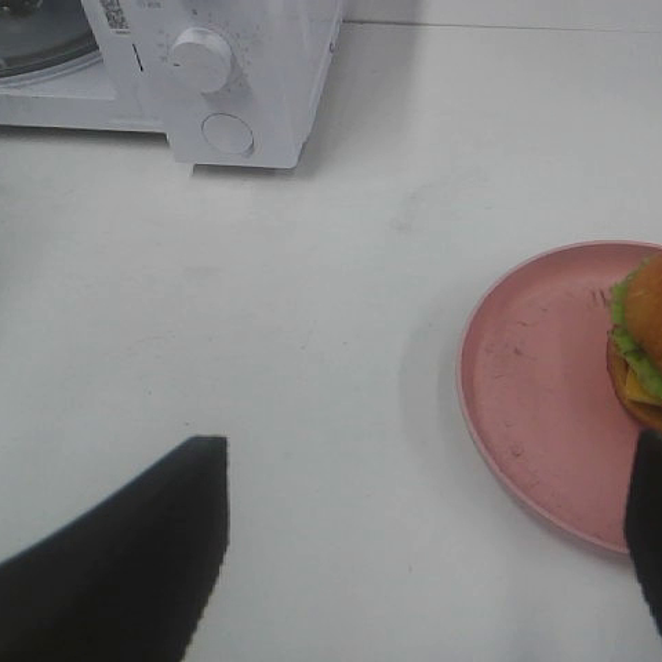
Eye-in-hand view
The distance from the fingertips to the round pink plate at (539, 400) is 29 centimetres.
